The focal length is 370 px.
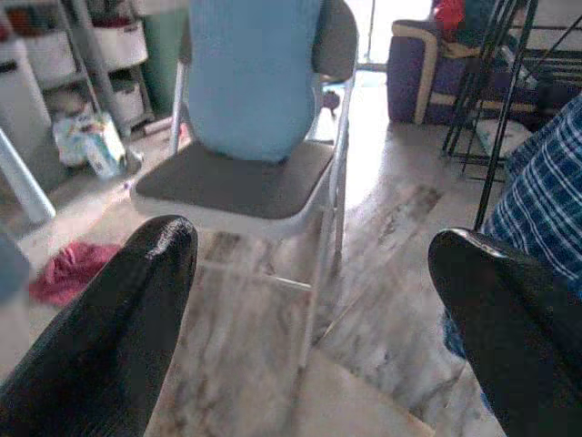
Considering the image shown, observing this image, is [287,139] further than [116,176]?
No

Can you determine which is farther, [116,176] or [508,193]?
[116,176]

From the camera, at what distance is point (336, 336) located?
907mm

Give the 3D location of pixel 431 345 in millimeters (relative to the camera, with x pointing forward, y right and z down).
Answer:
(886, 324, 303)

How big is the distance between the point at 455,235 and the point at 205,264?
85.3 cm

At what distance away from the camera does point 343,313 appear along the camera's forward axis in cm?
96.0

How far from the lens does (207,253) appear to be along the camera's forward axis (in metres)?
1.142

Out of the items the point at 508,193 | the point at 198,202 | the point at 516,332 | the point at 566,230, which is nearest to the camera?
the point at 516,332

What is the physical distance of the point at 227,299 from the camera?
0.998 m

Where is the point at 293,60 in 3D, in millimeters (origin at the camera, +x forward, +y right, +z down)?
(729, -6, -312)

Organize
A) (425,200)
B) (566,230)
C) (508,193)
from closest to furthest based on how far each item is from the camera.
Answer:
1. (566,230)
2. (508,193)
3. (425,200)

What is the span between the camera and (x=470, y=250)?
3.33 inches

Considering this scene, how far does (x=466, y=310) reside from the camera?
84 mm

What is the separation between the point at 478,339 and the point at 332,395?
2.625ft

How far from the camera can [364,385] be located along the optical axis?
0.811 metres

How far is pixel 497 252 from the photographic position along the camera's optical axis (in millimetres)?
79

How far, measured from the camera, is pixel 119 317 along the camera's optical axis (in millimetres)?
61

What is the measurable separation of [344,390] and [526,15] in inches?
36.47

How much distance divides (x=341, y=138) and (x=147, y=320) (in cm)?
73.9

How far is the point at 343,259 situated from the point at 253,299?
29.8 centimetres

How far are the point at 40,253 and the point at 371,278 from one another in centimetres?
101.4

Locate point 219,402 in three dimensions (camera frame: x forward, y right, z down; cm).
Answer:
(78.3, -16.3, 39.1)

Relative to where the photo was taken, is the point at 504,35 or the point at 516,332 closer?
the point at 516,332
